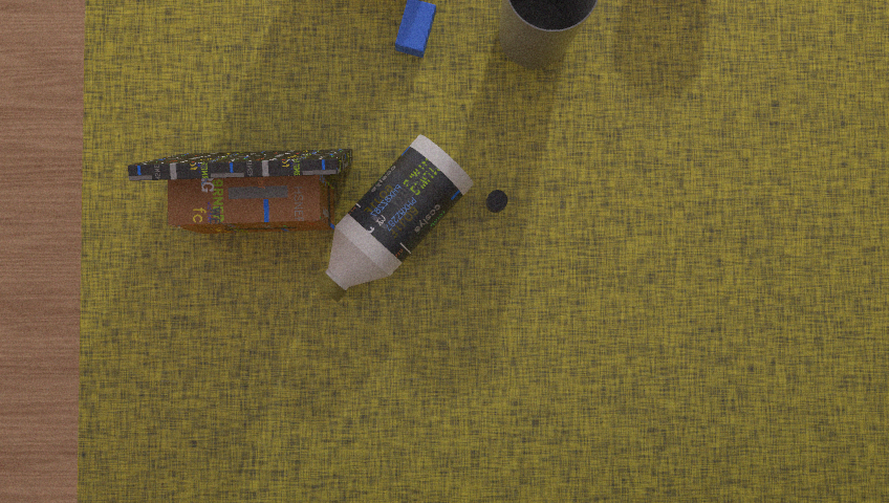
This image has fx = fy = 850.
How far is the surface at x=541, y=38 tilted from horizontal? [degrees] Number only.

88

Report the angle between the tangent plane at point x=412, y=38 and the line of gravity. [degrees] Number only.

90

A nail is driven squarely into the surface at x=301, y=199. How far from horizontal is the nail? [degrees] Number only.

90

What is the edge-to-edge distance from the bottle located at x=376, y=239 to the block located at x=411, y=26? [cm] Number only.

8.4

